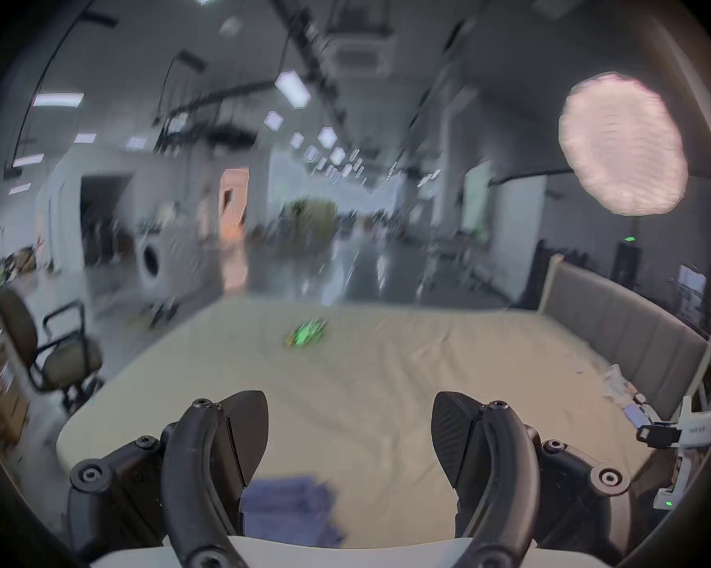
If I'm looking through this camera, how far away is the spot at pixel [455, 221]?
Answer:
The spot at pixel [455, 221] appears at a camera distance of 5.66m.
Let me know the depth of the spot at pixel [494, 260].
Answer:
Seen from the camera, the spot at pixel [494, 260] lies at a depth of 3.40m.
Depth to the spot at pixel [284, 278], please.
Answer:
The camera depth at the spot at pixel [284, 278] is 3.38m.
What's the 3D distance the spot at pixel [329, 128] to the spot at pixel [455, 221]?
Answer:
As the crow flies, the spot at pixel [329, 128] to the spot at pixel [455, 221] is 4.81m.
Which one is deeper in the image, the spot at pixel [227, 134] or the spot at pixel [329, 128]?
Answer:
Comparing the spot at pixel [227, 134] and the spot at pixel [329, 128], the more distant object is the spot at pixel [329, 128].
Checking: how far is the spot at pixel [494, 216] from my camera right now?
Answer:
The camera is separated from the spot at pixel [494, 216] by 3.43m.
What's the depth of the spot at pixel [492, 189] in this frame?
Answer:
The spot at pixel [492, 189] appears at a camera distance of 3.50m.
